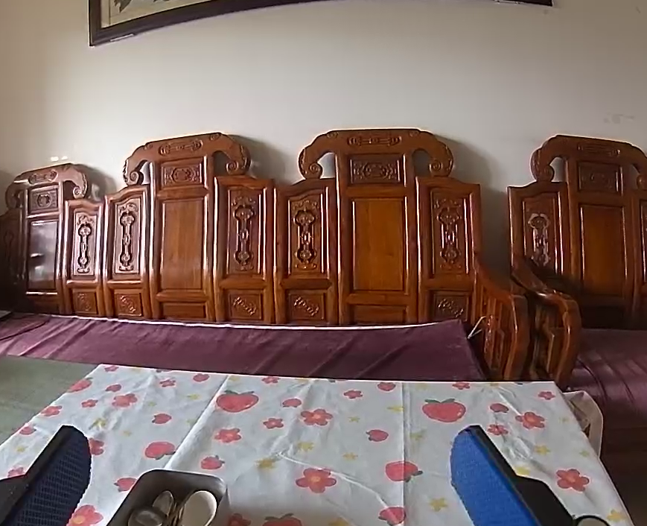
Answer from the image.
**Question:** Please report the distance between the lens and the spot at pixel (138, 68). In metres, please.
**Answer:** The camera is 1.615 m from the spot at pixel (138, 68).

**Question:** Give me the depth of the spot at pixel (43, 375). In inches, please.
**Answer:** Its depth is about 35.7 in.

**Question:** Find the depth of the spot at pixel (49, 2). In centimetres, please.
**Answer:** 159.1 cm or so.

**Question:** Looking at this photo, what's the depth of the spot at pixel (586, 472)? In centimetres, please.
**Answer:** Roughly 55.5 cm.

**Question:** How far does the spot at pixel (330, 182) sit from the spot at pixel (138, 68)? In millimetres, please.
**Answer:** Roughly 907 mm.

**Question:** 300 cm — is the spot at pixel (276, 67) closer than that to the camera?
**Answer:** Yes.

